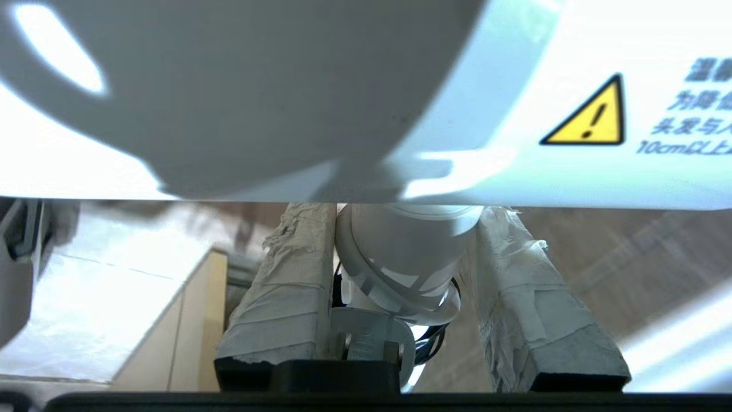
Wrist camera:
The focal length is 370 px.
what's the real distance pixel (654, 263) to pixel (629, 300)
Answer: 3.7 centimetres.
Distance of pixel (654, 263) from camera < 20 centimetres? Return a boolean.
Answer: False
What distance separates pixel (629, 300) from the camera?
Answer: 31.4 centimetres.
